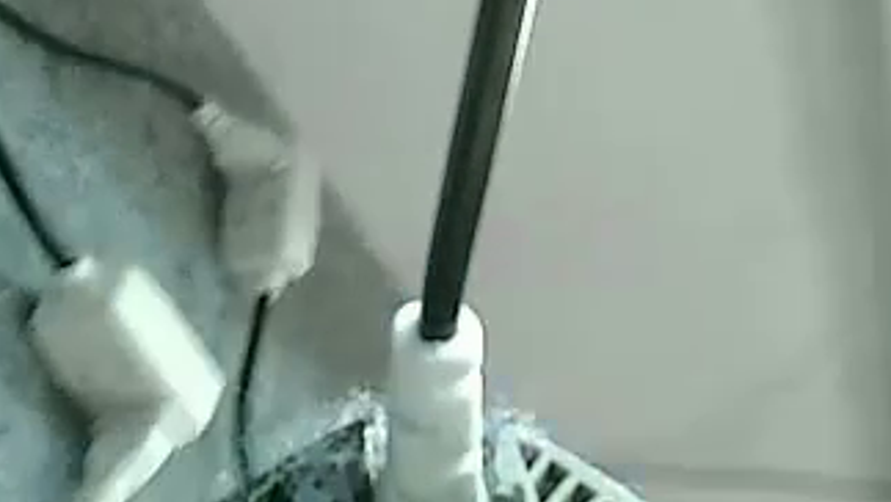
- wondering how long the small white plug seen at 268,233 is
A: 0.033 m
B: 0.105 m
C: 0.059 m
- C: 0.059 m
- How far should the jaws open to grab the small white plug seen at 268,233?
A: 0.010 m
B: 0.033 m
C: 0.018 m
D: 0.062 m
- B: 0.033 m
